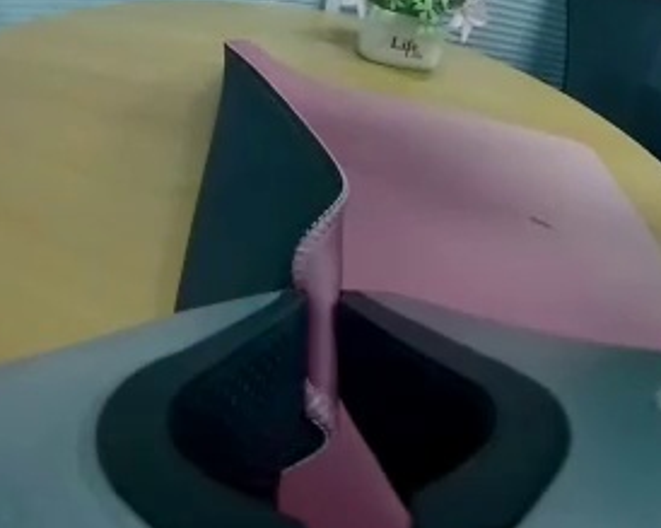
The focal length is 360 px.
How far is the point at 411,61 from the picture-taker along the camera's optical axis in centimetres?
45.9

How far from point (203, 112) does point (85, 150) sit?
0.383ft

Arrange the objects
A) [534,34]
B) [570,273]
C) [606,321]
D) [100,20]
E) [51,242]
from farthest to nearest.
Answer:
[534,34] → [100,20] → [570,273] → [606,321] → [51,242]

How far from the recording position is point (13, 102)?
26.8cm

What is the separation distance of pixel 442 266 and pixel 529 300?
60 millimetres

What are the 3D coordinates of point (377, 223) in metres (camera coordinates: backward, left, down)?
(-0.259, -0.033, -0.028)

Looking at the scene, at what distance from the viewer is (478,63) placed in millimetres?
550

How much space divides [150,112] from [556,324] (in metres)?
0.369

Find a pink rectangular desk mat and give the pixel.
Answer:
(512, 196)

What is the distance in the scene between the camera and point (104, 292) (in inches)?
7.58

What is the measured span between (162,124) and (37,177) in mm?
118

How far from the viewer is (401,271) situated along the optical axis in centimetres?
23.4

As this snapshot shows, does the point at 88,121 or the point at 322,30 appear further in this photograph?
the point at 322,30

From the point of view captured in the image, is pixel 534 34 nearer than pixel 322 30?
No

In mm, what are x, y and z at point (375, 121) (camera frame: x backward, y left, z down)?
(-350, -47, -142)

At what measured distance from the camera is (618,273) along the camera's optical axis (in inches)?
10.08

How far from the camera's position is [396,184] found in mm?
290

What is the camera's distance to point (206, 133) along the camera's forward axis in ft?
0.975
